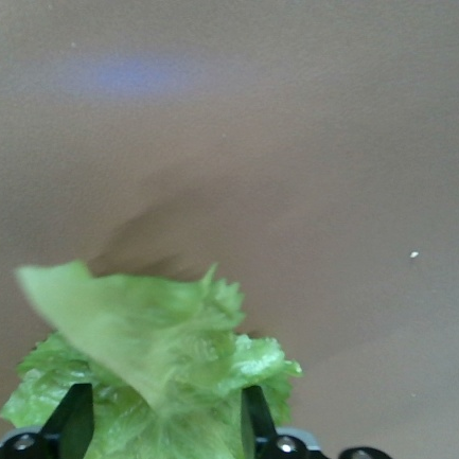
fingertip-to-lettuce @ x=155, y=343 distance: 5.0 cm
